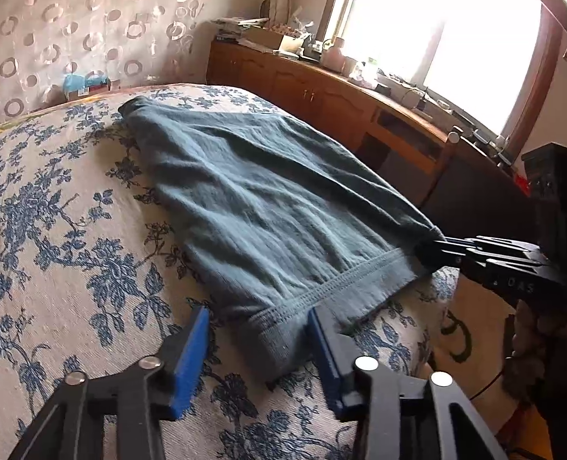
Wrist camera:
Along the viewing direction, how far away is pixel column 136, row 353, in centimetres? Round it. 10 cm
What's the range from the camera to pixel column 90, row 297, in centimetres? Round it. 11 cm
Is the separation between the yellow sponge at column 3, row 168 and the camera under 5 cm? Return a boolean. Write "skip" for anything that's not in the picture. skip
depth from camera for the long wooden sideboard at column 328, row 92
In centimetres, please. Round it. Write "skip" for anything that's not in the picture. 125 cm
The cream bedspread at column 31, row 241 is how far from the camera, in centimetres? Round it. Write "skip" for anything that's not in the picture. 11 cm
